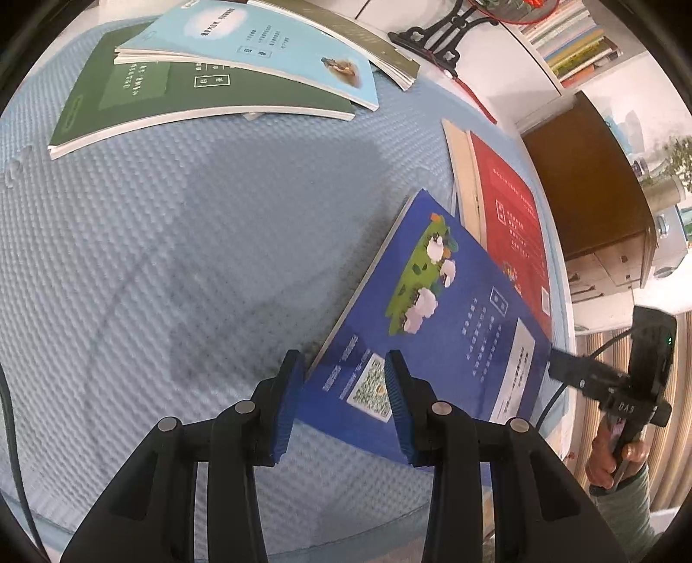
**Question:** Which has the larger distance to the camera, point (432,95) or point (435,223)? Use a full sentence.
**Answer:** Of point (432,95) and point (435,223), the camera is farther from point (432,95).

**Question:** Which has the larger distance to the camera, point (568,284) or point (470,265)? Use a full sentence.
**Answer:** Of point (568,284) and point (470,265), the camera is farther from point (568,284).

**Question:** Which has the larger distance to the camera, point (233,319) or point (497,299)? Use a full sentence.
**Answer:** Of point (233,319) and point (497,299), the camera is farther from point (497,299).

